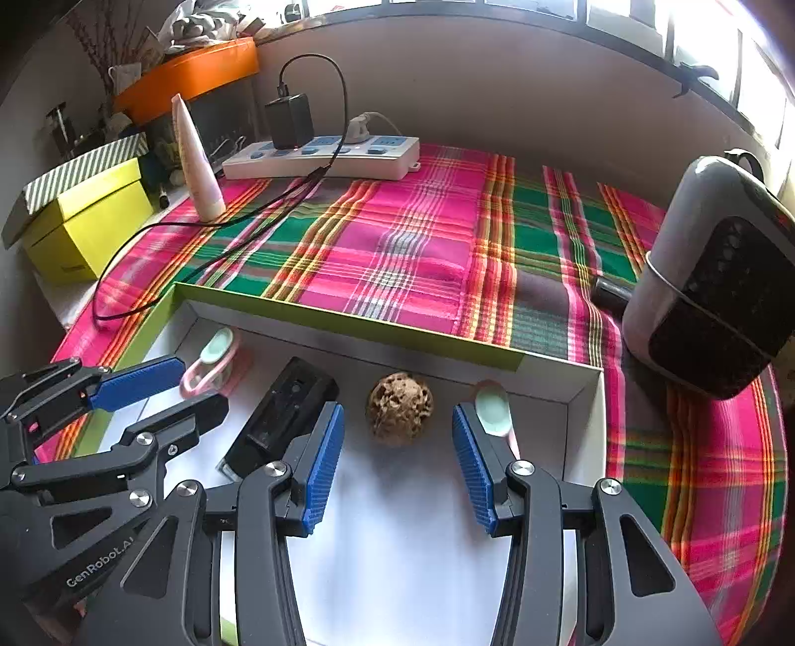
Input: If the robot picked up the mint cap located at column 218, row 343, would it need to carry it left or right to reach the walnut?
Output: Right
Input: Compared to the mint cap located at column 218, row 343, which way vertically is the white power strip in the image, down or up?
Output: Up
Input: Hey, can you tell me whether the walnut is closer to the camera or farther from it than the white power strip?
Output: Closer
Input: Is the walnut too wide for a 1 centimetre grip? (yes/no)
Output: Yes
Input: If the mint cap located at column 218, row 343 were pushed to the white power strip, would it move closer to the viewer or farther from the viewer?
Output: Farther
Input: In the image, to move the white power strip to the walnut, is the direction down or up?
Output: Down
